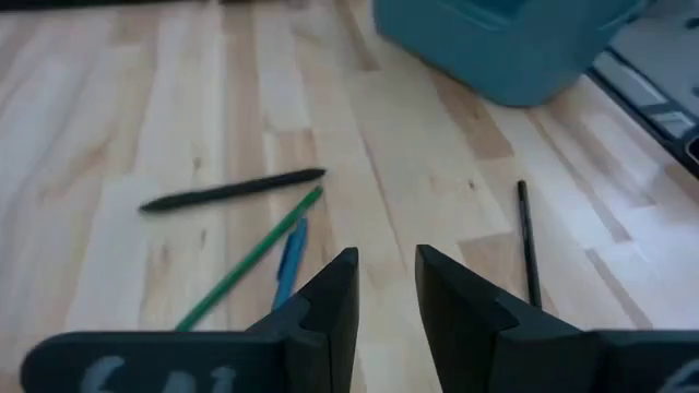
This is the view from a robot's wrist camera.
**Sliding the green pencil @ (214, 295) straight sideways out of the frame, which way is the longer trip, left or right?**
right

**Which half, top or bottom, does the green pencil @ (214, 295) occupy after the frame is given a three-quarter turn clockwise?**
bottom

